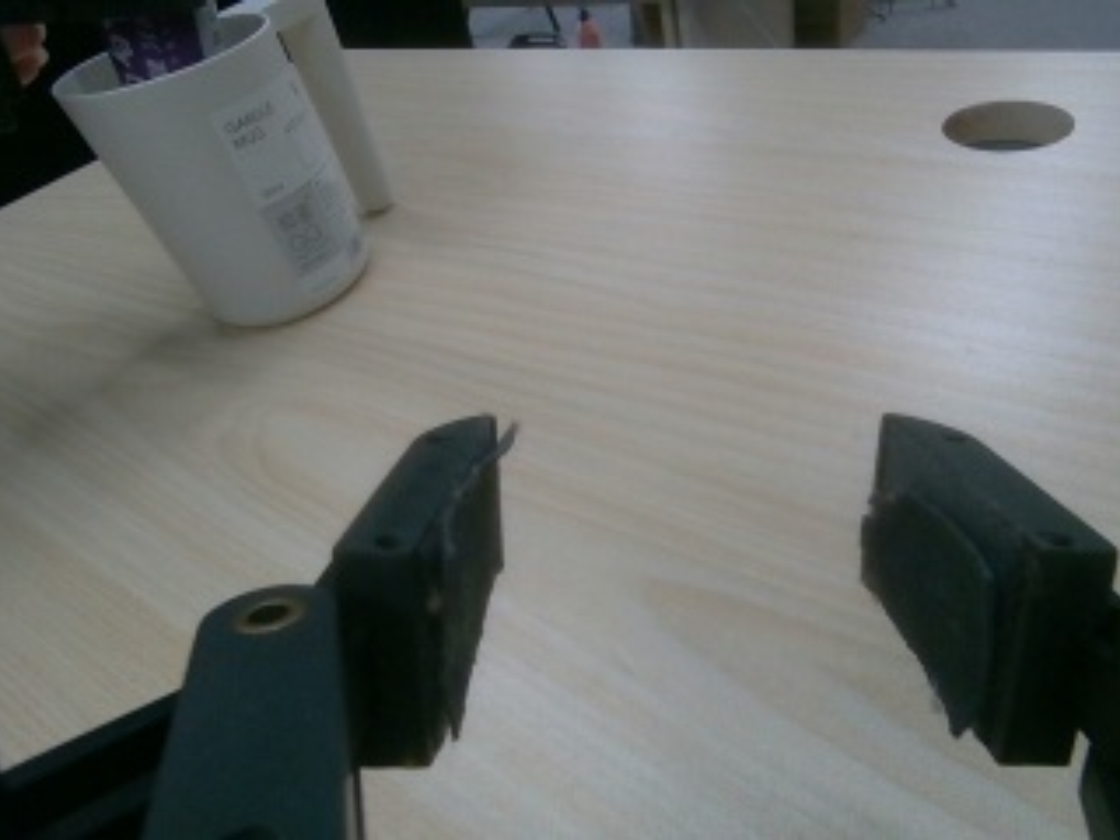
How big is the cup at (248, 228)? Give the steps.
Physical size ≈ 9.3 cm
Edges: (172, 74), (292, 315)
Size in pixels = √((292 − 172)² + (315 − 74)²) = 269 px
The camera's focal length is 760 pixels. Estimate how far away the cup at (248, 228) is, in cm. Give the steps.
Depth = focal length × physical size / size in pixels = 760 × 9.3 / 269 = 26.3 cm
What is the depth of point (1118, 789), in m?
0.064
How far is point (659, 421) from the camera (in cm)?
22.5
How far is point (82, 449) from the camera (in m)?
0.269
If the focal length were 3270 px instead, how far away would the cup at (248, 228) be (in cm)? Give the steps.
Depth = focal length × physical size / size in pixels = 3270 × 9.3 / 269 = 113.1 cm
